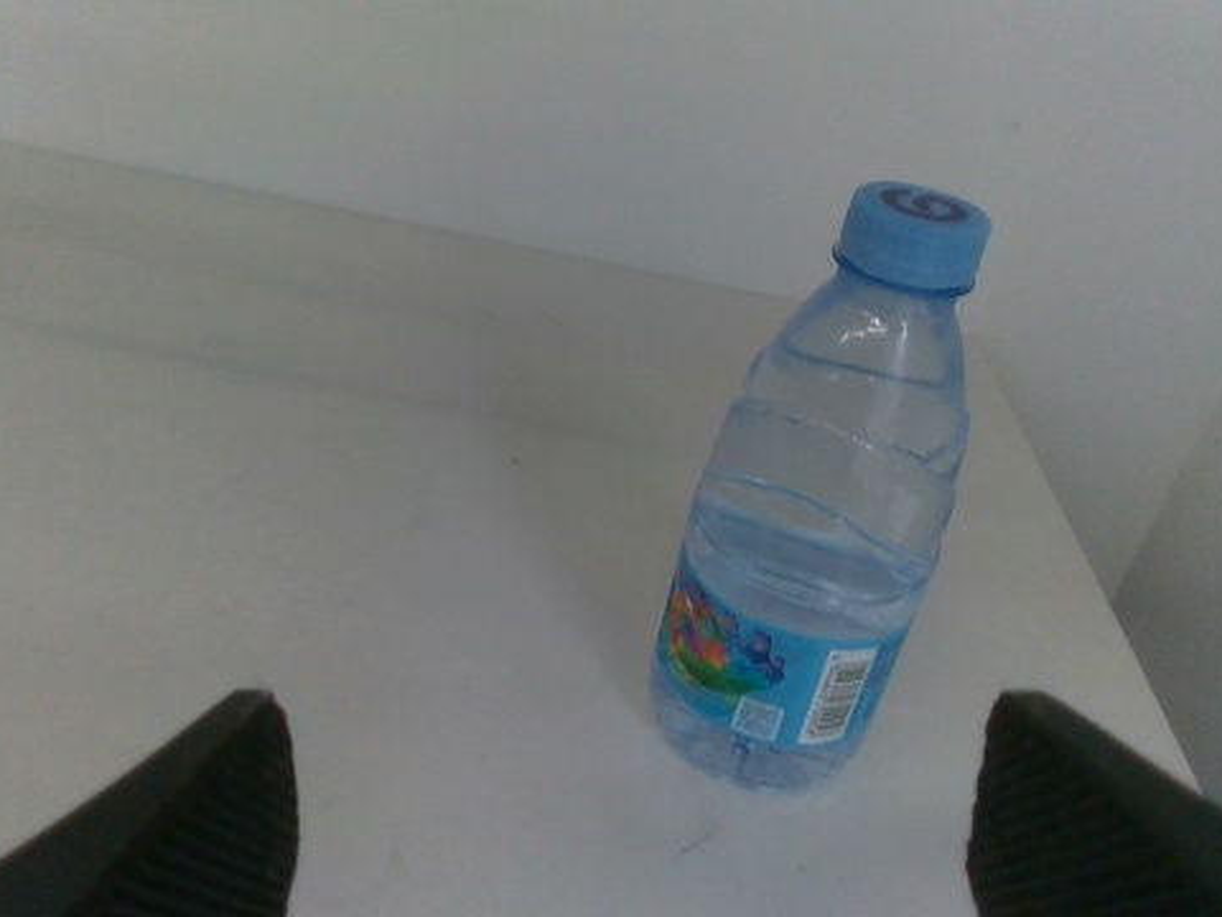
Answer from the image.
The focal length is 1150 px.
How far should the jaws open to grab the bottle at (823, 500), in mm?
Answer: 59 mm.
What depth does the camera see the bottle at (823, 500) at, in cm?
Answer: 26.6 cm.
